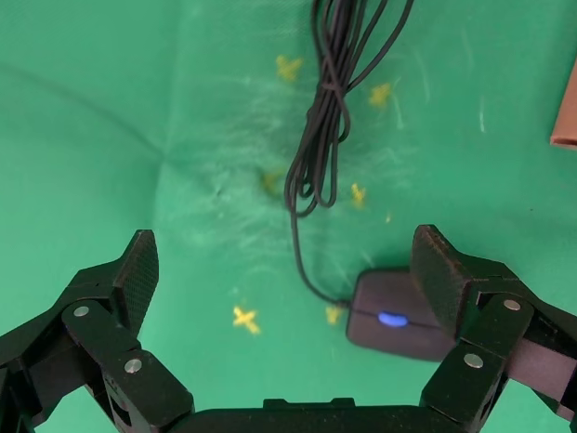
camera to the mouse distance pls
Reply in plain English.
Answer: Along the camera's viewing axis, the mouse is 0.276 meters out.
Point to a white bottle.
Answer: This image doesn't seem to have a white bottle in it.
